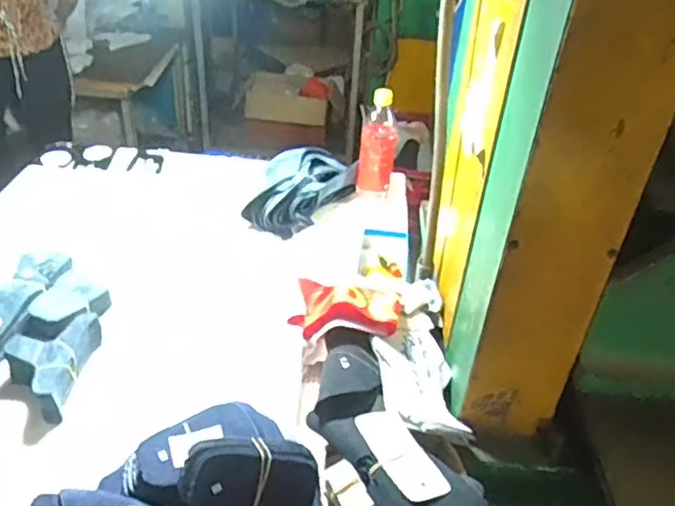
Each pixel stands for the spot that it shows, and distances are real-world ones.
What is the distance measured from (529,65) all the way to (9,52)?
76.04 inches

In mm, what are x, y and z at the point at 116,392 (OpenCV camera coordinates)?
(-325, 206, 924)

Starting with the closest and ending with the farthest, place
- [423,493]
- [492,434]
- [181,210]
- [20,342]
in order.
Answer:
[423,493] → [492,434] → [20,342] → [181,210]

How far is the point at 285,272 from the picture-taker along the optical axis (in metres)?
1.01

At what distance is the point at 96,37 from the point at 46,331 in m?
2.07

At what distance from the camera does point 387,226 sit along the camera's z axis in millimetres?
1099

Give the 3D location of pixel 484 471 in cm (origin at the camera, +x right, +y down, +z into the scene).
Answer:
(15.6, 23.1, 65.6)

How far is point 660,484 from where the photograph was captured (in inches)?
23.67

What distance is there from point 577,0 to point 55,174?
1.06 m

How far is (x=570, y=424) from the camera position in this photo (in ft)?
2.10

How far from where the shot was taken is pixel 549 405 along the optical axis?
64.6 centimetres

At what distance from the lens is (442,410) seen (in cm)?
67.5

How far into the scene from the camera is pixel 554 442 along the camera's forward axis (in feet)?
2.16

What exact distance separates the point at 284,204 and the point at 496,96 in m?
0.51

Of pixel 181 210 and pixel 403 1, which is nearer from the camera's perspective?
pixel 181 210

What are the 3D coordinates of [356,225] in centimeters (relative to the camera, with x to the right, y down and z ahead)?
(3.2, -4.8, 107.6)

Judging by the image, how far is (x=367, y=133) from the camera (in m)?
1.13

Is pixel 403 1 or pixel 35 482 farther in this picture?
pixel 403 1

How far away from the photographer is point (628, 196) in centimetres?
49.3

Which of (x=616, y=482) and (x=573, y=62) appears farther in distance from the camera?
(x=616, y=482)

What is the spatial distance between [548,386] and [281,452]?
0.28 metres

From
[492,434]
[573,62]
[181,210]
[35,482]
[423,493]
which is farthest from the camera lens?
[181,210]

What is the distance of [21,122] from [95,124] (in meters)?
0.46
